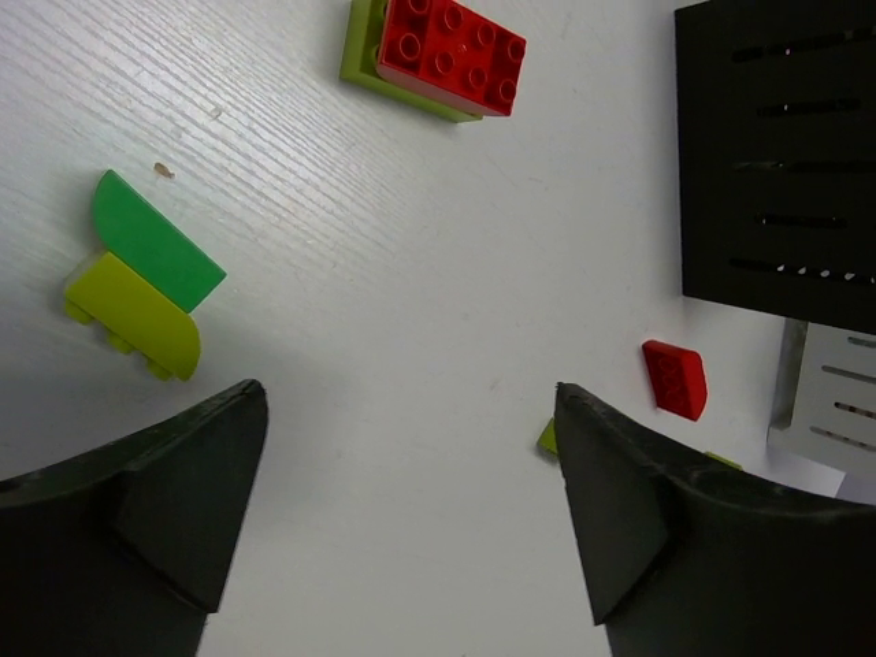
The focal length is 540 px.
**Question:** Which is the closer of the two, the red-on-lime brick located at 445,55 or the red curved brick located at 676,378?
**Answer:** The red-on-lime brick.

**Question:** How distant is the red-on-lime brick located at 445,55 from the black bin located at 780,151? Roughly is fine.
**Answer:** Around 22 centimetres.

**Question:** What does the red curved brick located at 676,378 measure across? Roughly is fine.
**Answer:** Around 4 centimetres.

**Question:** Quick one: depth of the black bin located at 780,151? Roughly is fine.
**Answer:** Around 30 centimetres.

